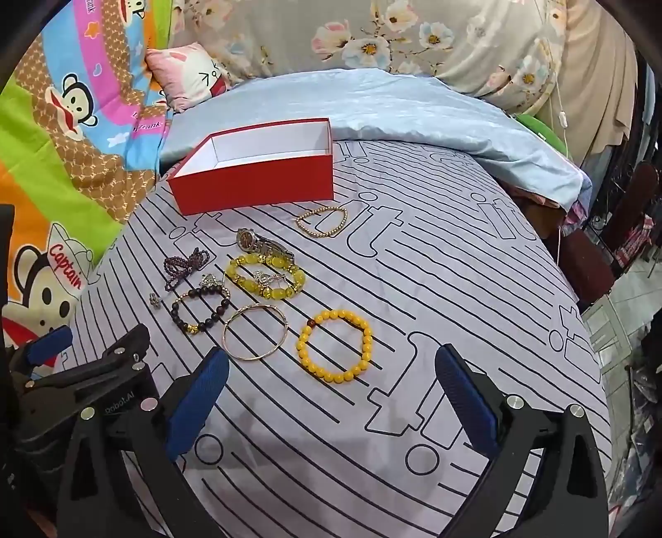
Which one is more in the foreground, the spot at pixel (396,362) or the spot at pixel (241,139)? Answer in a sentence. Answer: The spot at pixel (396,362) is nearer.
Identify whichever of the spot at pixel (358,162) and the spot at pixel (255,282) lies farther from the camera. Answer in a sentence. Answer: I think the spot at pixel (358,162).
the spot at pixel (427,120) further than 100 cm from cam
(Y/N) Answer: N
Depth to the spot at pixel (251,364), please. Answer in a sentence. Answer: Its depth is about 19.6 cm.
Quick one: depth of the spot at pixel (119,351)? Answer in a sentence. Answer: The spot at pixel (119,351) sits about 9.1 cm away.
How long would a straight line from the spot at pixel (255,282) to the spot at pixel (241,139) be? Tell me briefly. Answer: Looks like 32.5 cm.
